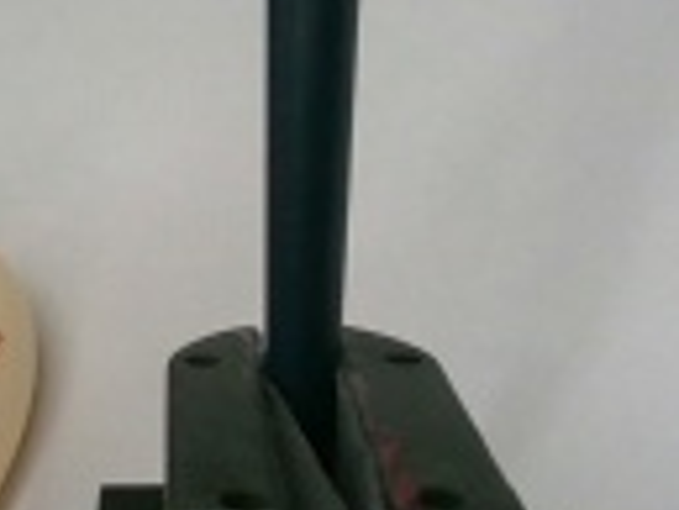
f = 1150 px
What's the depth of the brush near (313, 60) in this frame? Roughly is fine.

around 0.09 meters

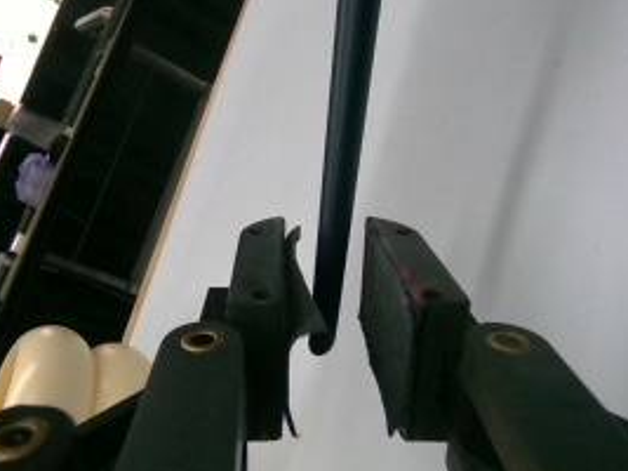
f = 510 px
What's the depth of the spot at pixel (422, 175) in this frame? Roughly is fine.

around 0.20 meters

